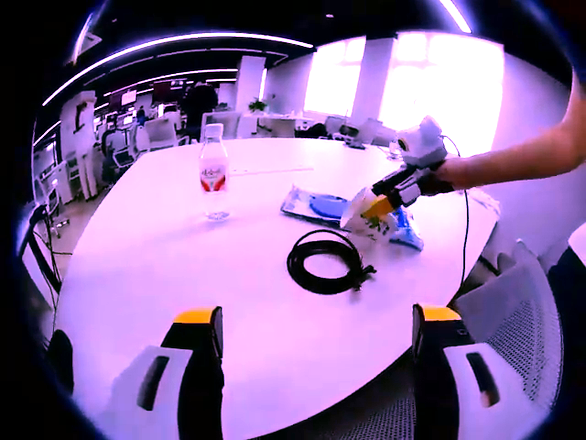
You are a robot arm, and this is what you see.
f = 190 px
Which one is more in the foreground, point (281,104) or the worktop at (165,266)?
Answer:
worktop at (165,266)
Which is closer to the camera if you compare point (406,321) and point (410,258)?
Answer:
point (406,321)
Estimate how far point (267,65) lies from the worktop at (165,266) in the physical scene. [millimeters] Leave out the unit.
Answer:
6997
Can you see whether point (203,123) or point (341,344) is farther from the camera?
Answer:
point (203,123)
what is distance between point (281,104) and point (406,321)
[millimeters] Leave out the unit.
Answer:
6072
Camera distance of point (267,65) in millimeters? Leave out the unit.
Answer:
4596
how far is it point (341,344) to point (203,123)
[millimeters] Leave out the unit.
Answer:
2051
